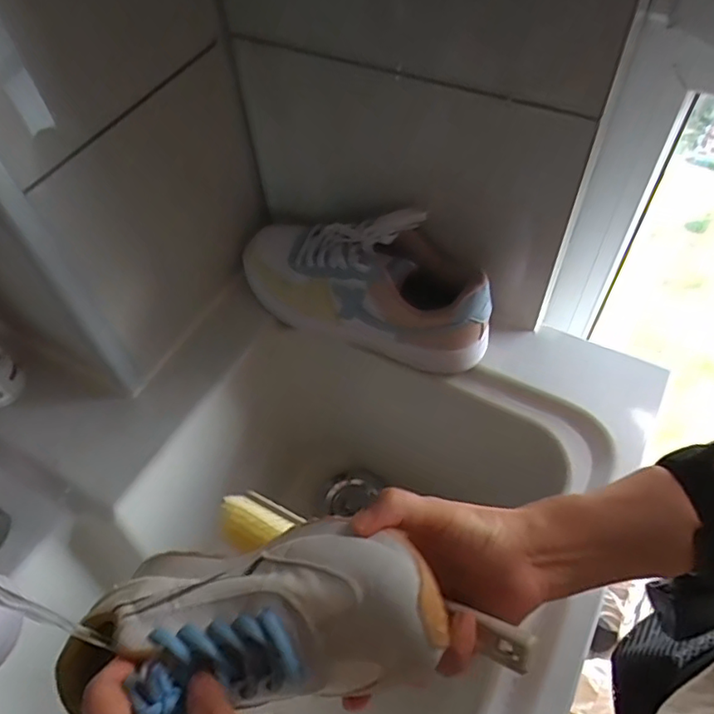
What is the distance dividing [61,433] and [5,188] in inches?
9.07

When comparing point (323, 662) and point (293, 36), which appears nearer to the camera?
point (323, 662)

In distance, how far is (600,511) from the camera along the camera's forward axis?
33.7cm

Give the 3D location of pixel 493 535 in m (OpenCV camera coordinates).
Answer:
(0.077, 0.101, 0.330)

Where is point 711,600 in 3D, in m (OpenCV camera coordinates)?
(0.208, 0.143, 0.343)

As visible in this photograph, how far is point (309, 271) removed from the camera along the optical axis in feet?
1.710

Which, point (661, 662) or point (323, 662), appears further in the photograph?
point (661, 662)

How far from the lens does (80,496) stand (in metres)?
0.471

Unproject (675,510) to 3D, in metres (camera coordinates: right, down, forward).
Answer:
(0.177, 0.085, 0.324)

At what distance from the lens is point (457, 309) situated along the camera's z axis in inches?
18.27

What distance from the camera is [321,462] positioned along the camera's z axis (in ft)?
2.372

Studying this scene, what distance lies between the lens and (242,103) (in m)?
0.499

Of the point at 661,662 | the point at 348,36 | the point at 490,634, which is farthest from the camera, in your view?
the point at 348,36

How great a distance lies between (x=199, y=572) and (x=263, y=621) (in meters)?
0.101

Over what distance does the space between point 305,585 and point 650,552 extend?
193 millimetres

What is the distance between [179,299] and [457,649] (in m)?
0.371

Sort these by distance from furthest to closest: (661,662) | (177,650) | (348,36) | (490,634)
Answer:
1. (348,36)
2. (661,662)
3. (490,634)
4. (177,650)

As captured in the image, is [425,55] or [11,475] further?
[11,475]

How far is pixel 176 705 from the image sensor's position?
11.62 inches

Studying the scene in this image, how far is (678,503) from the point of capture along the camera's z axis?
32.5cm

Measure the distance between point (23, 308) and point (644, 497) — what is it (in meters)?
0.490

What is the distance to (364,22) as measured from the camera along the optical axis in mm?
389

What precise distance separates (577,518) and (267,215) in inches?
16.08
